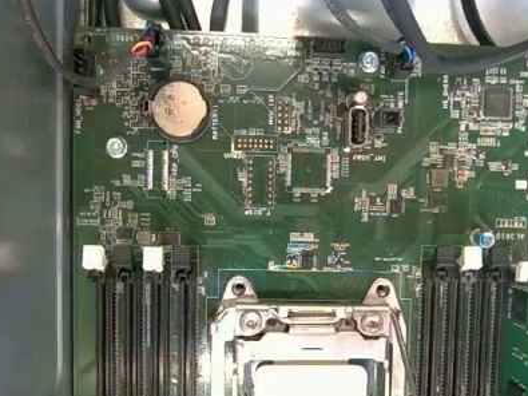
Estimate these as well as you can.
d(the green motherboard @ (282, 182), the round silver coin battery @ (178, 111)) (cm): 4.7
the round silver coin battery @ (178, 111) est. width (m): 0.020
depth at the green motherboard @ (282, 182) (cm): 20.6
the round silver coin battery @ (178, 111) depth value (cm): 19.5
